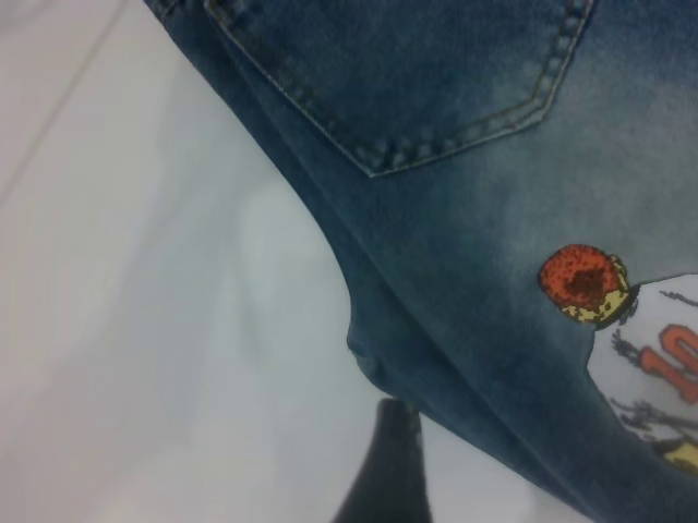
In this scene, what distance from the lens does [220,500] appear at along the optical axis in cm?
28.1

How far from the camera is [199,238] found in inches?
12.54

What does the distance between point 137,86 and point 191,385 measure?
167 millimetres

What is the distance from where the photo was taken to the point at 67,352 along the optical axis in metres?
0.331

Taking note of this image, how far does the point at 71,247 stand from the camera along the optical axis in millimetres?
347

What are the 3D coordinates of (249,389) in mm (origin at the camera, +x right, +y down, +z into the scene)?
(-40, 53, 285)

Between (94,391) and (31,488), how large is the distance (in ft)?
0.182

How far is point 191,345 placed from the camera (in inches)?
11.98

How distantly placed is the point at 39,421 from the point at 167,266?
0.099 m

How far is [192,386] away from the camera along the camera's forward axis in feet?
0.978

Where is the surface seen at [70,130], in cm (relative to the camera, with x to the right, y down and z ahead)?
(-15.0, -7.6, 36.8)

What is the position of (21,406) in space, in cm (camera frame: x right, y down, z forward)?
(-16.0, 7.0, 33.4)

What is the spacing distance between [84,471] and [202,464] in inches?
2.58

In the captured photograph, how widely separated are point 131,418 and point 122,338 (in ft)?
0.128

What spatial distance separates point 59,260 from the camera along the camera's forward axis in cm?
34.8

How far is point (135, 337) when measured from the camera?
1.045 feet

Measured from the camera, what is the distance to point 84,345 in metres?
0.328

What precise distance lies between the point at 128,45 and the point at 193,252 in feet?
0.437
